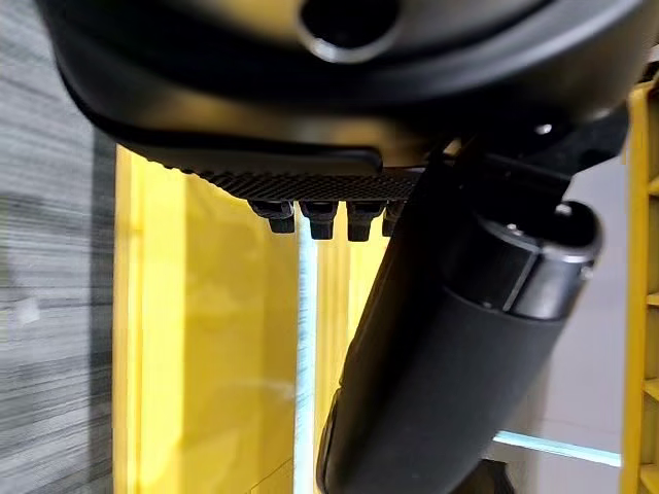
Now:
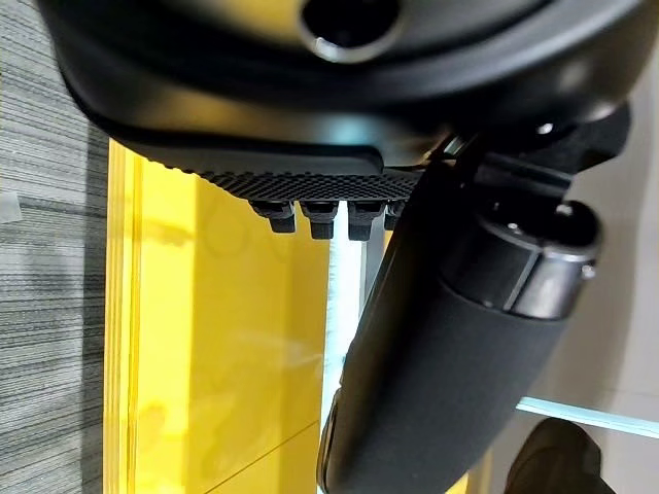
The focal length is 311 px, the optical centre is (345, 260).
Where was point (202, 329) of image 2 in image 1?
[193, 396]
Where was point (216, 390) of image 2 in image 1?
[205, 445]
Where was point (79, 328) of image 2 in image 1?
[87, 397]
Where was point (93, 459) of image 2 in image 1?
out of view
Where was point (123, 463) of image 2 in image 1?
out of view
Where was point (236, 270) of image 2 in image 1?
[221, 341]
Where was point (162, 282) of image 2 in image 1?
[162, 365]
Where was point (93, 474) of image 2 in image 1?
out of view
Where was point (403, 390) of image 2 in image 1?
on the gripper
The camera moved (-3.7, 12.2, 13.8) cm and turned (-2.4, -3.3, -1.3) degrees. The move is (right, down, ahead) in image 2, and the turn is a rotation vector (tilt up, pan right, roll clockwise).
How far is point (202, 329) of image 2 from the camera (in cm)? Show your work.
In image 1: (193, 396)
Lens distortion: small
With the camera's turn undone = (193, 396) rotated by (2.4, 3.3, 1.3) degrees = (214, 374)
Shift in y = 374 - 329 = 45 px
Pixels from centre = 374 - 260 = 114 px
Depth = (focal length * move down - pixels from centre * move ahead) / shift = (311 * 12.2 - 114 * 13.8) / 45 = (3794.2 - 1573.2) / 45 = 2221 / 45 = 49.4 cm
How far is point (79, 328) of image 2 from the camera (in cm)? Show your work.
In image 1: (87, 397)
Lens distortion: small
With the camera's turn undone = (87, 397) rotated by (2.4, 3.3, 1.3) degrees = (117, 371)
Shift in y = 371 - 328 = 43 px
Pixels from centre = 371 - 260 = 111 px
Depth = (focal length * move down - pixels from centre * move ahead) / shift = (311 * 12.2 - 111 * 13.8) / 43 = (3794.2 - 1531.8) / 43 = 2262.4 / 43 = 52.6 cm
